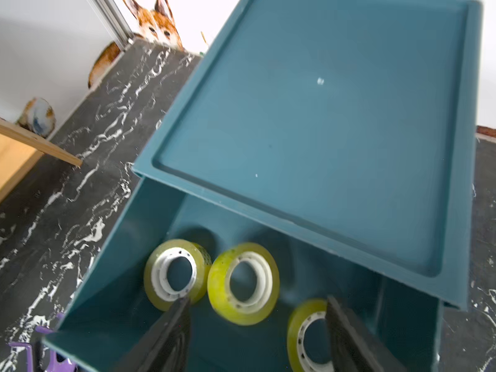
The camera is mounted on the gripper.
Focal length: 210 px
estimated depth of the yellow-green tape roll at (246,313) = 0.14 metres
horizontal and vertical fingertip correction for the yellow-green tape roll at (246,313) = left by 0.01 metres, down by 0.04 metres
